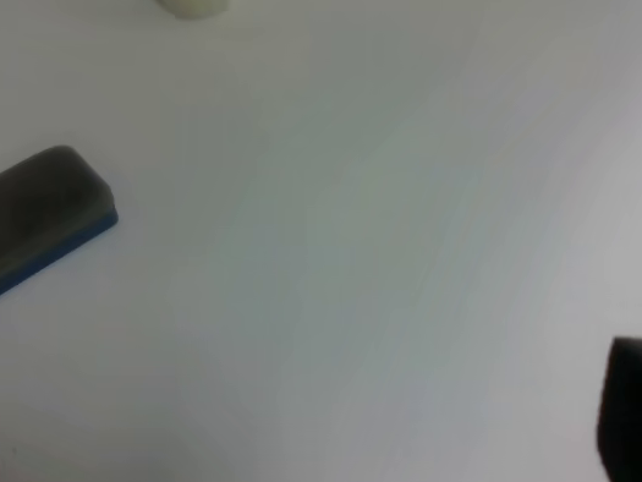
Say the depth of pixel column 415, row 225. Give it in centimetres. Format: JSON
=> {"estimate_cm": 27.6}
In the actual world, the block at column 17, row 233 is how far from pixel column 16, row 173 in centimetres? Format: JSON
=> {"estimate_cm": 2.5}
